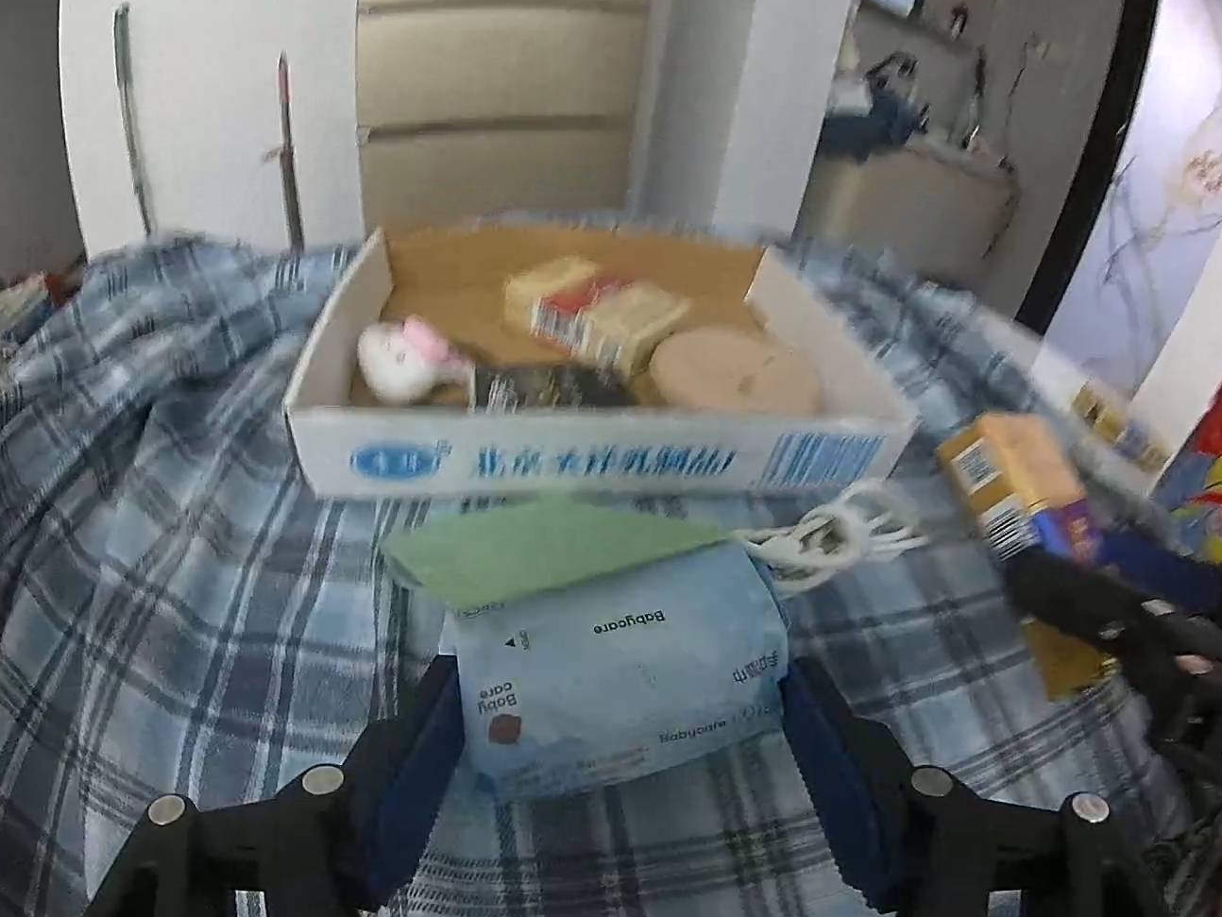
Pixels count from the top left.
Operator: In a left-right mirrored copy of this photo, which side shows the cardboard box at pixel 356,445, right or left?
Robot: Right
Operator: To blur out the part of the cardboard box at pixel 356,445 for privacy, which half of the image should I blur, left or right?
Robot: Left
